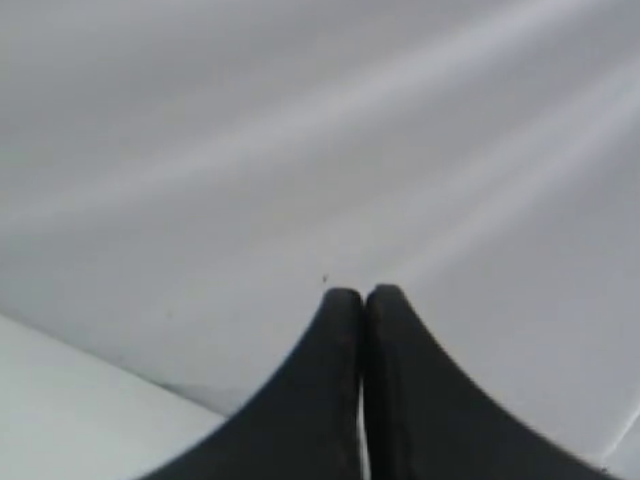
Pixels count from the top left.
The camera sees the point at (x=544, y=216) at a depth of 65.9 centimeters.
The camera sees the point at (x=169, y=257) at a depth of 69.0 centimeters.
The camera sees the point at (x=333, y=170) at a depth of 64.9 centimeters.
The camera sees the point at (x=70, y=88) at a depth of 62.5 centimeters.
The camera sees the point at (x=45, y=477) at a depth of 53.4 centimeters.
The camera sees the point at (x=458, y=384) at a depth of 8.5 centimeters.
